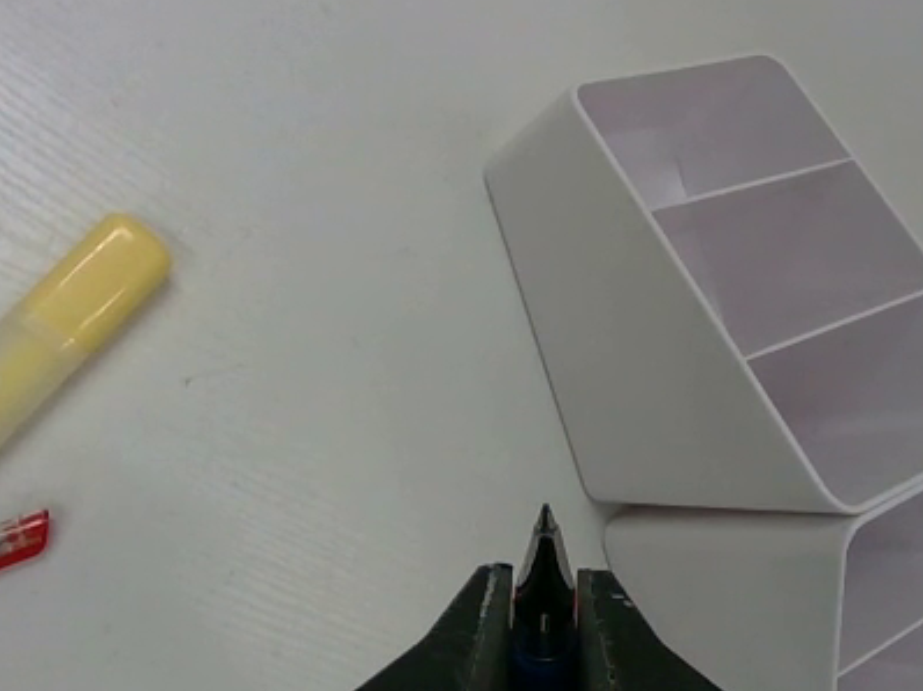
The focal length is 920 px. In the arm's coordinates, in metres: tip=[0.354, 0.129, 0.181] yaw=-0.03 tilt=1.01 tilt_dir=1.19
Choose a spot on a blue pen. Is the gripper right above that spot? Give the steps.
Blue pen: at (541, 659)
Spot straight below the gripper: (295, 555)
Offset right in the picture ≈ -0.011 m (as if seen from straight overhead; perspective puts the point's pixel right of the landing spot)
Offset up in the picture ≈ -0.009 m
Picture right, in the arm's axes = (cos(yaw), sin(yaw)) = (cos(-0.03), sin(-0.03)) = (1.000, -0.030)
Picture up, in the arm's axes = (-sin(yaw), cos(yaw)) = (0.030, 1.000)
Move = offset right × picture right + offset up × picture up = -0.011 × (1.000, -0.030) + (-0.009) × (0.030, 1.000) = (-0.011, -0.009) m
New position = tip + move = (0.354, 0.129) + (-0.011, -0.009) = (0.343, 0.120) m
Length of the move = √((-0.011)² + (-0.009)²) = 0.014 m
Lined up (within 0.02 m)? 0.014 < 0.02, so yes
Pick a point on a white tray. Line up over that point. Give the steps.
White tray: at (680, 202)
Spot straight below the gripper: (295, 555)
Offset right in the picture ≈ 0.093 m
Offset up in the picture ≈ 0.107 m
Picture right, in the arm's axes = (cos(yaw), sin(yaw)) = (cos(-0.03), sin(-0.03)) = (1.000, -0.030)
Picture up, in the arm's axes = (-sin(yaw), cos(yaw)) = (0.030, 1.000)
Move = offset right × picture right + offset up × picture up = 0.093 × (1.000, -0.030) + 0.107 × (0.030, 1.000) = (0.096, 0.104) m
New position = tip + move = (0.354, 0.129) + (0.096, 0.104) = (0.450, 0.233) m
Length of the move = √(0.096² + 0.104²) = 0.142 m
Lined up before the move (within 0.02 m)? 0.142 ≥ 0.02, so no
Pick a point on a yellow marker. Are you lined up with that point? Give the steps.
Yellow marker: at (68, 318)
Spot straight below the gripper: (295, 555)
Offset right in the picture ≈ -0.071 m
Offset up in the picture ≈ 0.070 m
Picture right, in the arm's axes = (cos(yaw), sin(yaw)) = (cos(-0.03), sin(-0.03)) = (1.000, -0.030)
Picture up, in the arm's axes = (-sin(yaw), cos(yaw)) = (0.030, 1.000)
Move = offset right × picture right + offset up × picture up = -0.071 × (1.000, -0.030) + 0.070 × (0.030, 1.000) = (-0.069, 0.072) m
New position = tip + move = (0.354, 0.129) + (-0.069, 0.072) = (0.285, 0.201) m
Length of the move = √((-0.069)² + 0.072²) = 0.100 m
Lined up (within 0.02 m)? 0.100 ≥ 0.02, so no
